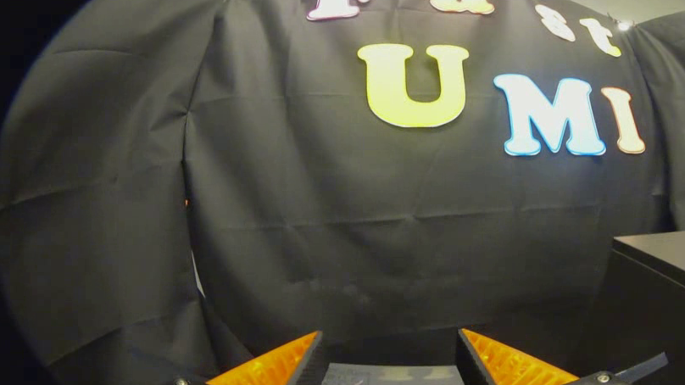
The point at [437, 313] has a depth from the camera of 0.697 meters.
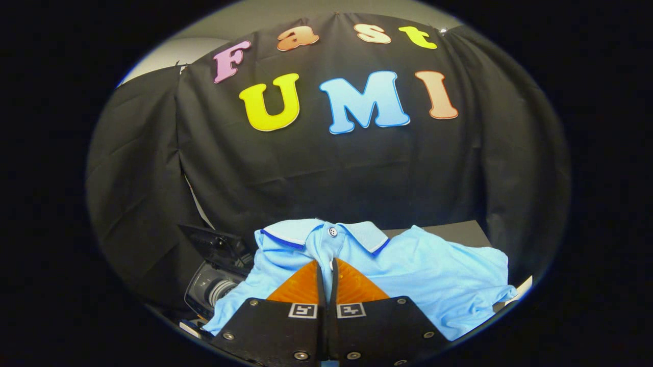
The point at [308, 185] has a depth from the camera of 0.814 meters.
